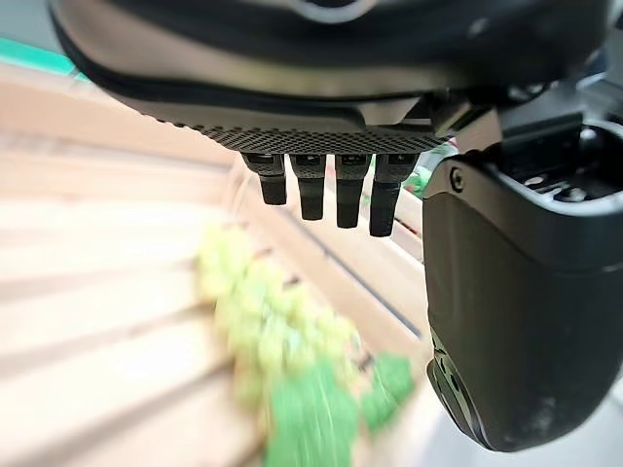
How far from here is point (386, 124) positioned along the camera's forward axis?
0.212 feet

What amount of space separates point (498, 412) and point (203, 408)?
0.217 m

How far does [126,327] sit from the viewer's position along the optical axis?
0.835 ft

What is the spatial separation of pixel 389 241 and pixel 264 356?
7.30 inches

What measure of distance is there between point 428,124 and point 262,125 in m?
0.038

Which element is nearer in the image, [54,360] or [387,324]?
[54,360]

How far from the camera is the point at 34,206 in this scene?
12.46 inches

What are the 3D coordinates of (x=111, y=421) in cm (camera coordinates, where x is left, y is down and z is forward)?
(14.4, 12.0, 19.7)

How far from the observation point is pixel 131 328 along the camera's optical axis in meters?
0.256

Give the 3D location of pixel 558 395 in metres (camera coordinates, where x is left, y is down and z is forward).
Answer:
(-0.052, 0.034, 0.066)

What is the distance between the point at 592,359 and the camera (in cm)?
6.0

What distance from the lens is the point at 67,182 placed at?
0.337 m

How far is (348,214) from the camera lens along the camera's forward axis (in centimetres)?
16.3

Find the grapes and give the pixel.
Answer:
(283, 331)

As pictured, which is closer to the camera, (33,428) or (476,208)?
(476,208)

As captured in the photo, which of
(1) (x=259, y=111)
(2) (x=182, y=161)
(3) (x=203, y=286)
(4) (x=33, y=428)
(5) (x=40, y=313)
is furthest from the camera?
(2) (x=182, y=161)

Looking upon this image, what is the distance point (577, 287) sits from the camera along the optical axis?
0.179ft

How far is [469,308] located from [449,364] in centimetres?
2.7
